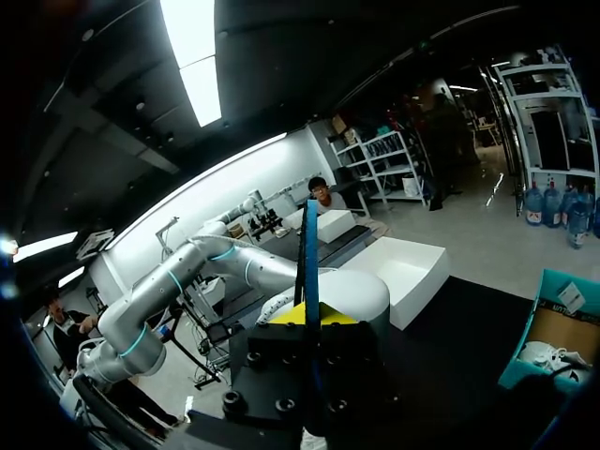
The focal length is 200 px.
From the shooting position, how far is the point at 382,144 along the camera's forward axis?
3.35 metres

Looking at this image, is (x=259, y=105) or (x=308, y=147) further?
(x=308, y=147)

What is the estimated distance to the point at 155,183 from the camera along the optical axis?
358.5cm

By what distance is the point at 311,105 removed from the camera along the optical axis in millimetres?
4347

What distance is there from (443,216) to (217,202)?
462.4 centimetres

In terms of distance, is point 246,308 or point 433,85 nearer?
point 246,308

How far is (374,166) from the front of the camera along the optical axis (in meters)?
4.21

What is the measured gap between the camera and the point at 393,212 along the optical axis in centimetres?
358.5

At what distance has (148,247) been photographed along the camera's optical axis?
3707mm

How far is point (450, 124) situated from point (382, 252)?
525.0 centimetres

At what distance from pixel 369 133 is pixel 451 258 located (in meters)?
2.84

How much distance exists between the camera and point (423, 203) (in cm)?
314.2

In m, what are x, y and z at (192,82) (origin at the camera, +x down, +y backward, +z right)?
(-1.206, -1.017, -0.983)

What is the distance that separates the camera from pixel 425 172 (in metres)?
3.01

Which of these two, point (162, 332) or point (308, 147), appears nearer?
point (162, 332)

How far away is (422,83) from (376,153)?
2477 mm

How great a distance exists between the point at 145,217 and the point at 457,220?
20.761 ft

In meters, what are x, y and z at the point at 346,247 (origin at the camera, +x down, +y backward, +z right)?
(0.125, -1.426, 0.237)

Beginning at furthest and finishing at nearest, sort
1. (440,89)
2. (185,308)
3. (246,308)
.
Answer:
(440,89) > (185,308) > (246,308)

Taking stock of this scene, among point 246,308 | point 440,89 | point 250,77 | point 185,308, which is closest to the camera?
point 246,308

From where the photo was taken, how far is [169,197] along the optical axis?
3688mm

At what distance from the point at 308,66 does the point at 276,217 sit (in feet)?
10.31

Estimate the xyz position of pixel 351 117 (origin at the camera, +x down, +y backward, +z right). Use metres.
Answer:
(-2.733, -4.139, 0.894)
